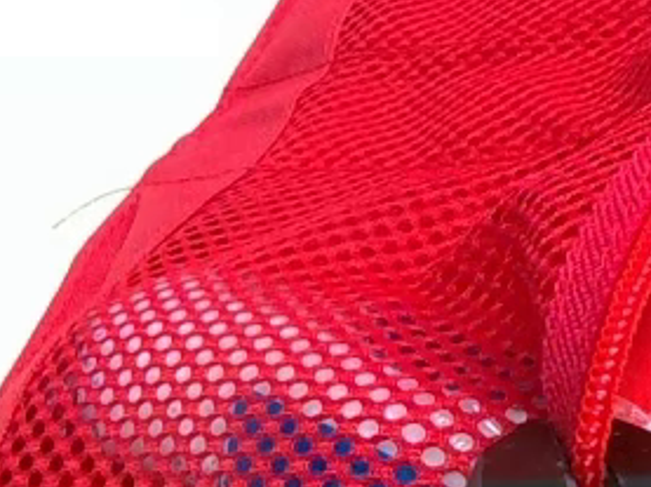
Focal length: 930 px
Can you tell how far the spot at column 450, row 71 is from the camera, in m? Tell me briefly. The camera sees the spot at column 450, row 71 at a depth of 0.168 m.
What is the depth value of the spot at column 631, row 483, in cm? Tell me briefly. The camera is separated from the spot at column 631, row 483 by 7.0 cm.
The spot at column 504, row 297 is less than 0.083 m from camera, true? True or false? False.
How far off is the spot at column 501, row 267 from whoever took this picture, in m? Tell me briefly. The camera sees the spot at column 501, row 267 at a depth of 0.117 m.
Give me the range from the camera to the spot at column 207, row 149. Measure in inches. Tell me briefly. The z-distance from the camera to the spot at column 207, row 149 is 7.8 in.
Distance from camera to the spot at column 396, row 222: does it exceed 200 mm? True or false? False.
